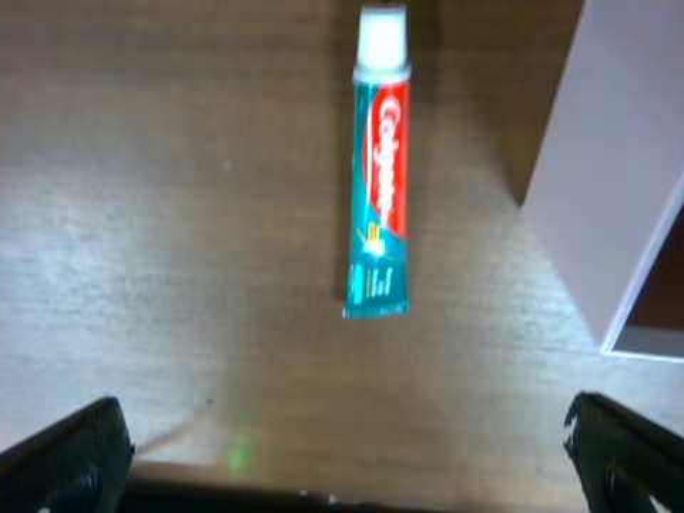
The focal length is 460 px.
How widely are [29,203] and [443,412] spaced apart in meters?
0.26

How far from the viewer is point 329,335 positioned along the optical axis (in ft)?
0.87

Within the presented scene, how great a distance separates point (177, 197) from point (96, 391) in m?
0.17

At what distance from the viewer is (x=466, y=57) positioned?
18.1cm

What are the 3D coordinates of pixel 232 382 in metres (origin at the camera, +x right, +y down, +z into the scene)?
(-0.069, 0.079, 0.293)

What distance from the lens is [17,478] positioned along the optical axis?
6.6 cm

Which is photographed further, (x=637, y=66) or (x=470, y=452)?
(x=470, y=452)

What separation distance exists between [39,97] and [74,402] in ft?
0.68

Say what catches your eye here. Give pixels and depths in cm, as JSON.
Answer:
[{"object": "tube", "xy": [378, 178], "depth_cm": 19.2}]

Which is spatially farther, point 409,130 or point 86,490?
point 409,130

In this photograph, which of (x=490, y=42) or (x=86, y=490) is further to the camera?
(x=490, y=42)

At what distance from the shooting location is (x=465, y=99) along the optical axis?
18.9 cm

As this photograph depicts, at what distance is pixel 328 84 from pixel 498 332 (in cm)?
16.0

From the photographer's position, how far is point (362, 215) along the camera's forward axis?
204mm

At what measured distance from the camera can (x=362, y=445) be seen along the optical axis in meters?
0.32

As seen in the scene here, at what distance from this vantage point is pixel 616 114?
0.14 m

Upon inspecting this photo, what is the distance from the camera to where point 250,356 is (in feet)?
0.92

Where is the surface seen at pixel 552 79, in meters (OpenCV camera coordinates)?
(0.084, -0.071, 0.183)
